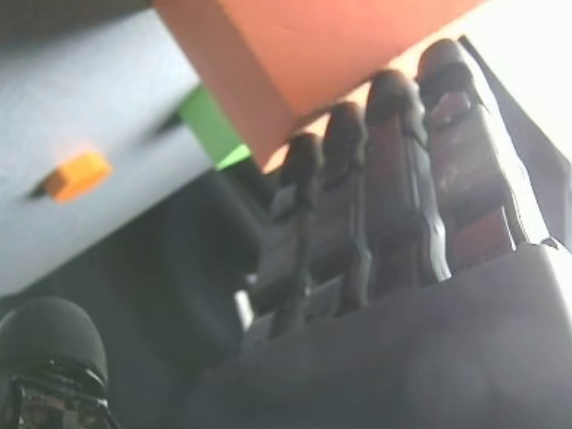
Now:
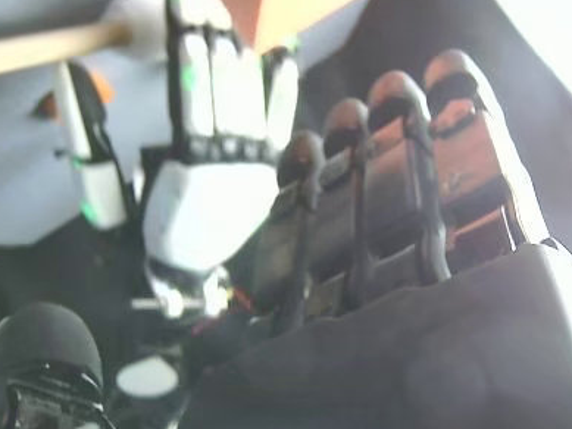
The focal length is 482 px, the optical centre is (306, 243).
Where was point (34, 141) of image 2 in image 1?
[29, 215]
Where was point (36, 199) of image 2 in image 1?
[27, 257]
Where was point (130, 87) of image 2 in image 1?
[127, 156]
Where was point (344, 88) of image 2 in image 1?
hidden
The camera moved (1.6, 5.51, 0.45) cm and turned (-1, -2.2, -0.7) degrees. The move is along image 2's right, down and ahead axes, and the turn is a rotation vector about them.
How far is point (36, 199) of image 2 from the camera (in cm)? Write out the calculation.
Match in image 1: (27, 257)
Lens distortion: small
Without the rotation = (27, 257) rotated by (1, 2.2, 0.7) degrees = (51, 245)
Shift in y = 245 − 199 = 46 px
Pixels from centre = 245 − 243 = 2 px
Depth = (focal length × move down − pixels from centre × move ahead) / shift = (482 × 5.51 − 2 × 0.45) / 46 = (2655.82 − 0.9) / 46 = 2654.92 / 46 = 57.7 cm
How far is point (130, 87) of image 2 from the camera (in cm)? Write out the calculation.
Match in image 1: (127, 156)
Lens distortion: small
Without the rotation = (127, 156) rotated by (1, 2.2, 0.7) degrees = (148, 146)
Shift in y = 146 − 87 = 59 px
Pixels from centre = 146 − 243 = -97 px
Depth = (focal length × move down − pixels from centre × move ahead) / shift = (482 × 5.51 − (-97) × 0.45) / 59 = (2655.82 − (-43.65)) / 59 = 2699.47 / 59 = 45.8 cm
